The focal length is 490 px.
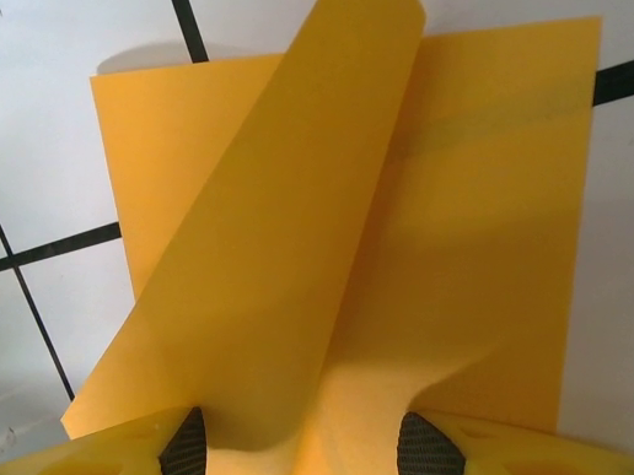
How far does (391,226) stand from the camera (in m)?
0.08

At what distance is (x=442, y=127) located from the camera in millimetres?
71

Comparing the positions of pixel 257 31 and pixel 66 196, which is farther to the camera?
pixel 66 196

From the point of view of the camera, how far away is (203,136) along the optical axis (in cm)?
9.3

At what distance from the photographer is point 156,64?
0.308ft

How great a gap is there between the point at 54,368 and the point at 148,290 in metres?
0.08

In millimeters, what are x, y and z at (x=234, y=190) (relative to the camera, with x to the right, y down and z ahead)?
(-15, -8, 86)

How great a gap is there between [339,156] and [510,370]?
0.04 meters

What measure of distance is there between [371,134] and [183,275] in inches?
1.84

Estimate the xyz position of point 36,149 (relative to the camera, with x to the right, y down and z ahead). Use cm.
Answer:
(-7.2, -2.3, 12.3)

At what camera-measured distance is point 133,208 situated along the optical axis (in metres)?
0.11

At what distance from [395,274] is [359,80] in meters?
0.03

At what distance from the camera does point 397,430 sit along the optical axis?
90 mm

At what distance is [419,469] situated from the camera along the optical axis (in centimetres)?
8.9

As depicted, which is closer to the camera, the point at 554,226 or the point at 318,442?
the point at 554,226

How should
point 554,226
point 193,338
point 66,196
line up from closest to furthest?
point 554,226 → point 193,338 → point 66,196

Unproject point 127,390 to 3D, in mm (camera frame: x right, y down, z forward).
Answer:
(-42, 34, 106)

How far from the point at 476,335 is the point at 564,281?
16 millimetres

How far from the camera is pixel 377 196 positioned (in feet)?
0.26

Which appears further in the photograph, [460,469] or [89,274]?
[89,274]

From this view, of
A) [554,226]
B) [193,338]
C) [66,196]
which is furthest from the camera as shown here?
[66,196]

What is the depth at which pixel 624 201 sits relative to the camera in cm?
6.3

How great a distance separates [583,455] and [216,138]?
7.8 centimetres
